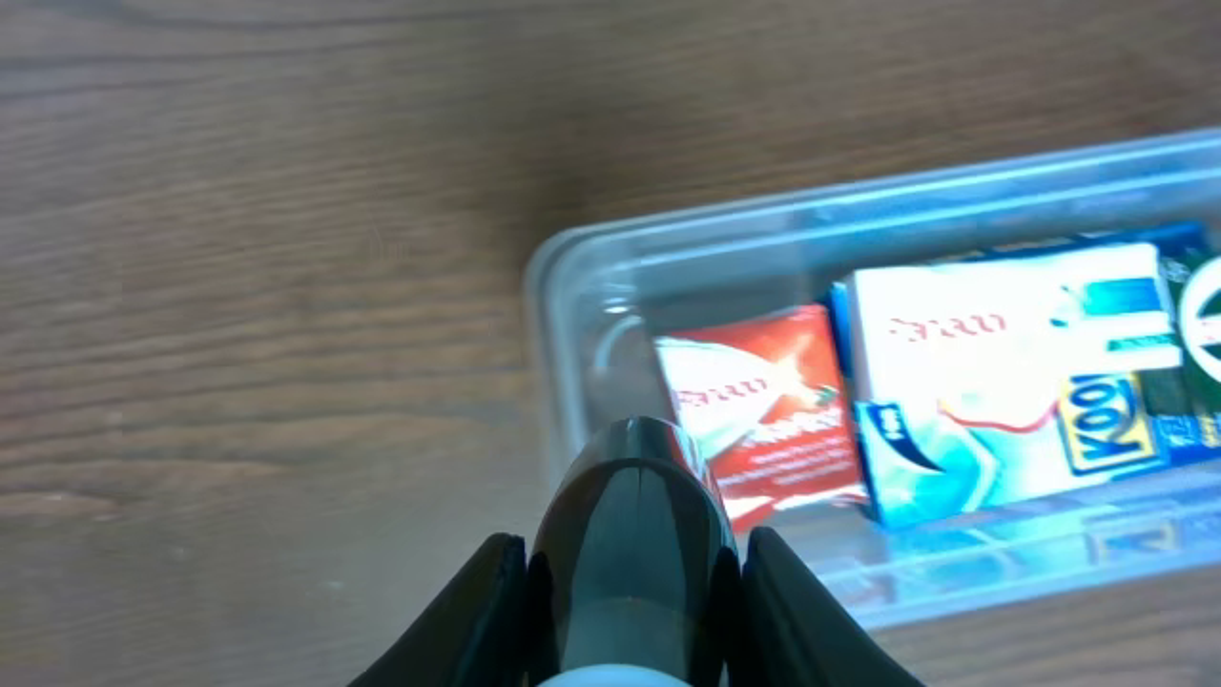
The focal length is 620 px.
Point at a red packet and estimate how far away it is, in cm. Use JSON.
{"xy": [752, 371], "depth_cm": 24.9}
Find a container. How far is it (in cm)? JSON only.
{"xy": [634, 279], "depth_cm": 29.3}
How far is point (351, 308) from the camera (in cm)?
28.6
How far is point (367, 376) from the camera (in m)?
0.283
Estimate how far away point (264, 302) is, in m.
0.285
